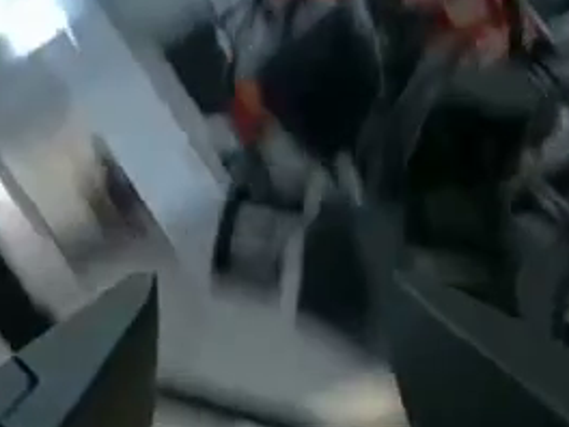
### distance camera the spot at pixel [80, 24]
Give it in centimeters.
Around 442.0 cm

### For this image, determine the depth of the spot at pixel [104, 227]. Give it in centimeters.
Around 462.5 cm

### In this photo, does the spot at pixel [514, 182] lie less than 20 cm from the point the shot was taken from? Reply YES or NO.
NO

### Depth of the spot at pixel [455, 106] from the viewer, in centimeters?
Around 28.7 cm

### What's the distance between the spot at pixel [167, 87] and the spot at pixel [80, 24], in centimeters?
Around 75.2 cm

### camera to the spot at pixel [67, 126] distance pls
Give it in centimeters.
Around 451.9 cm

